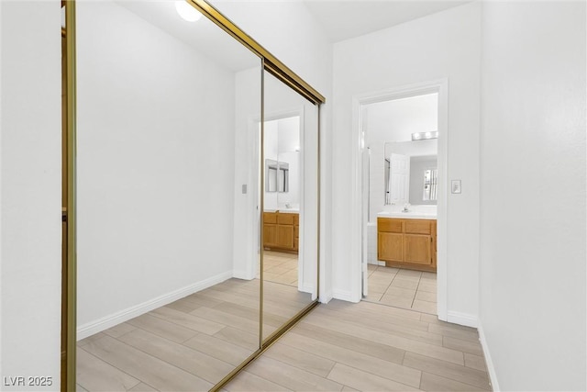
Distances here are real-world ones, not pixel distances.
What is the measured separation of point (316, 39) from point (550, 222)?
7.76ft

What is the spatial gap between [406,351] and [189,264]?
153 cm

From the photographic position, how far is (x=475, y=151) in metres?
2.23

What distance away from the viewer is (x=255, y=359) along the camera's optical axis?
1771mm

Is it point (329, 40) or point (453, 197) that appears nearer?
point (453, 197)

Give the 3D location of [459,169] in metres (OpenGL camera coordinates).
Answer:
(1.36, 0.22, -2.29)

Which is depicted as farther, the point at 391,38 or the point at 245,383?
the point at 391,38

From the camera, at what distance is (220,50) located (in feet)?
5.06

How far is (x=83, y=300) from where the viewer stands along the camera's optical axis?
0.95 m

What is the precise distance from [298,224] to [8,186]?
1950 mm

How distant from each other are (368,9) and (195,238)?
7.63 feet

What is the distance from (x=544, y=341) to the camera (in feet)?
2.65

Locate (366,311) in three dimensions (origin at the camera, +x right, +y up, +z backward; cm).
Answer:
(66, -104, -251)

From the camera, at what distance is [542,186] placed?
855 mm

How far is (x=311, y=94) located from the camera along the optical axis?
8.09 ft

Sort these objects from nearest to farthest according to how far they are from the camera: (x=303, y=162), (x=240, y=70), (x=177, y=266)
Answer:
(x=177, y=266)
(x=240, y=70)
(x=303, y=162)

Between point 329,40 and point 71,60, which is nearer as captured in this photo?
point 71,60

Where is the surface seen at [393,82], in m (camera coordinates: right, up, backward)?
(0.92, 1.04, -2.56)

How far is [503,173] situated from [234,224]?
1.46 meters

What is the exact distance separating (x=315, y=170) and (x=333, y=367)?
62.5 inches

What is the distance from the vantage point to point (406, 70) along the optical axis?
98.8 inches

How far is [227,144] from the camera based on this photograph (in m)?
1.64

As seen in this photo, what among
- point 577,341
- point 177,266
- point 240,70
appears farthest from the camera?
point 240,70
